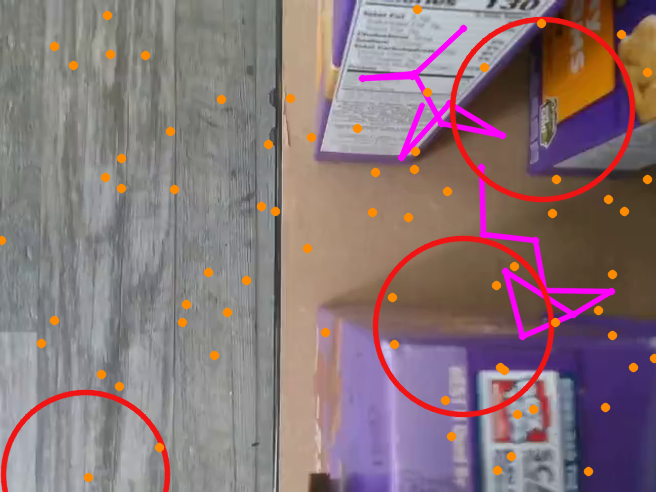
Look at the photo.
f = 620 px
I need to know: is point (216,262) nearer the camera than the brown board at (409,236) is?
No.

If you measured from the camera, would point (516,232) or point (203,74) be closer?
point (516,232)

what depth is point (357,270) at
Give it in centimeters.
30

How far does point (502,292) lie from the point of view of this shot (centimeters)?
31

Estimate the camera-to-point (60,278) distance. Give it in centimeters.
36

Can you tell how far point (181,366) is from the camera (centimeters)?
36

